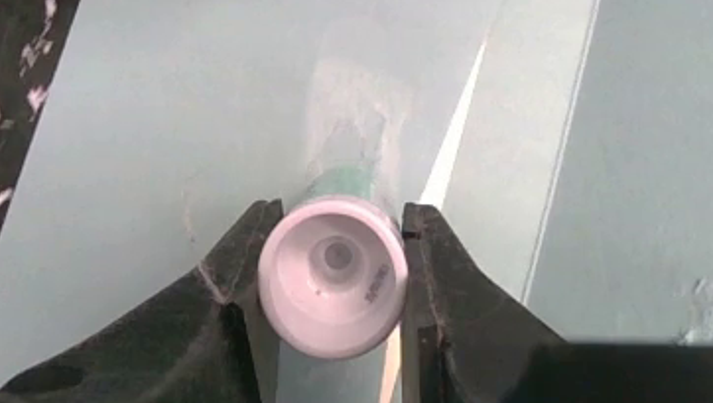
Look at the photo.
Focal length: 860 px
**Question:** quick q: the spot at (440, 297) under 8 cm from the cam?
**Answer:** No

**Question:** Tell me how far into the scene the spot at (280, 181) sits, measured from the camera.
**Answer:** Roughly 18.3 cm

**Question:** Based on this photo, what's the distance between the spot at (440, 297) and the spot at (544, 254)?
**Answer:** Roughly 9.1 cm

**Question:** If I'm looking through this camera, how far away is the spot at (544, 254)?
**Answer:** Roughly 18.4 cm

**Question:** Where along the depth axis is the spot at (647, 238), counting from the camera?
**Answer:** Roughly 18.5 cm

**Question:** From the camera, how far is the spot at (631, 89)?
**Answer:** Roughly 18.7 cm

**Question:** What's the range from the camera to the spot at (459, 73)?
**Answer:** Roughly 18.6 cm

